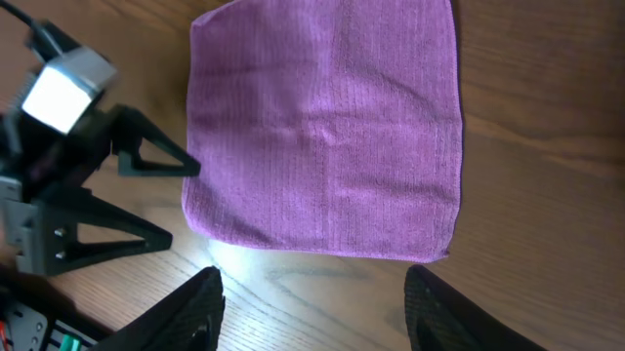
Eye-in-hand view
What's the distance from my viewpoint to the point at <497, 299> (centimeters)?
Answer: That's 32 centimeters.
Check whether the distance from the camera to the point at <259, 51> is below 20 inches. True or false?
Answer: true
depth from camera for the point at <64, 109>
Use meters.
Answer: It's 0.19 meters away.
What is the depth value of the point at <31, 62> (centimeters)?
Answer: About 43 centimeters from the camera.
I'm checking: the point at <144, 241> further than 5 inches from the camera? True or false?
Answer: true
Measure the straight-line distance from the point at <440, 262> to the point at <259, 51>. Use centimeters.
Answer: ~31 centimeters
